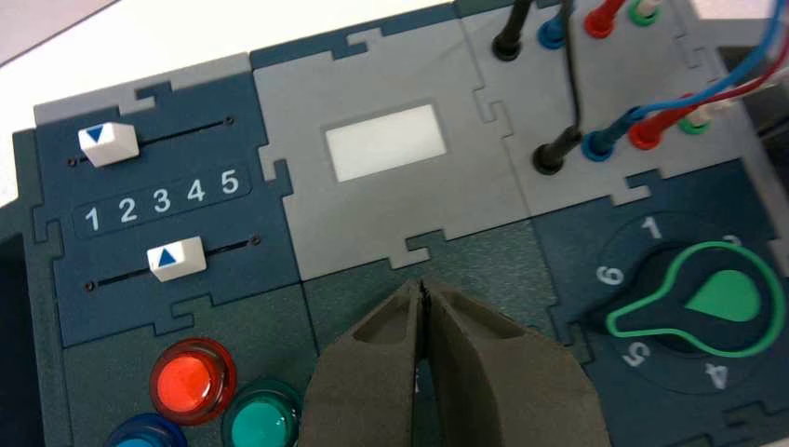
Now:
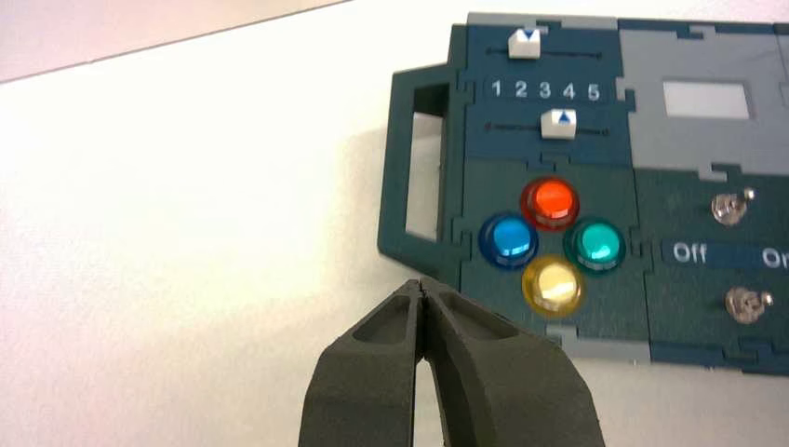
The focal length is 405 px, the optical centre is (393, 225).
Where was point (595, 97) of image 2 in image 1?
[233, 189]
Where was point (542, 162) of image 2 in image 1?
[175, 318]
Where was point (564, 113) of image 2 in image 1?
[164, 250]
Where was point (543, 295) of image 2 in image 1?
out of view
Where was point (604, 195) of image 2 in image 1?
[268, 339]
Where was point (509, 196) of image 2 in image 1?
[136, 389]
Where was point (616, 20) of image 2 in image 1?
[247, 55]
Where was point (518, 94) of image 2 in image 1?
[125, 220]
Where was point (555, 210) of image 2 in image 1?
[188, 403]
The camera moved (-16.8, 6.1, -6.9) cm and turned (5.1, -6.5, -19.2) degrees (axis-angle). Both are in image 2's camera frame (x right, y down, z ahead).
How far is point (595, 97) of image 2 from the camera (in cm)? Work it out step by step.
In image 1: (233, 189)
Lens distortion: small
With the camera's turn undone = (233, 189) rotated by (-5.1, 6.5, 19.2) degrees = (298, 184)
Parallax in x = 298 - 595 = -297 px
Pixels from centre = 298 - 393 = -95 px
Depth = (focal length * move right - pixels from centre * move ahead) / parallax = (405 * (-16.8) - (-95) * (-6.9)) / (-297) = (-6804 - 655.5) / (-297) = -7459.5 / (-297) = 25.1 cm
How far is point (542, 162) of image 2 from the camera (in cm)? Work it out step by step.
In image 1: (175, 318)
Lens distortion: small
With the camera's turn undone = (175, 318) rotated by (-5.1, 6.5, 19.2) degrees = (204, 283)
Parallax in x = 204 - 542 = -338 px
Pixels from centre = 204 - 393 = -189 px
Depth = (focal length * move right - pixels from centre * move ahead) / parallax = (405 * (-16.8) - (-189) * (-6.9)) / (-338) = (-6804 - 1304.1) / (-338) = -8108.1 / (-338) = 24.0 cm
